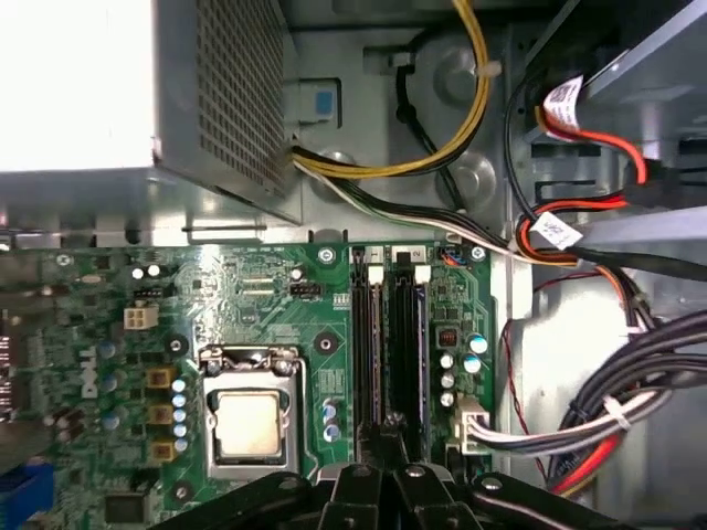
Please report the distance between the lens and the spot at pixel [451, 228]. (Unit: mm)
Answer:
approx. 205 mm
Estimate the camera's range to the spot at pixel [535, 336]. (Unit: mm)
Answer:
approx. 223 mm
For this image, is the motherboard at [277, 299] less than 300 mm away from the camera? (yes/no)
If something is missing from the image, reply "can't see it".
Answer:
yes
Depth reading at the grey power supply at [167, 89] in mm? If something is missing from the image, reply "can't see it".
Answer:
approx. 75 mm
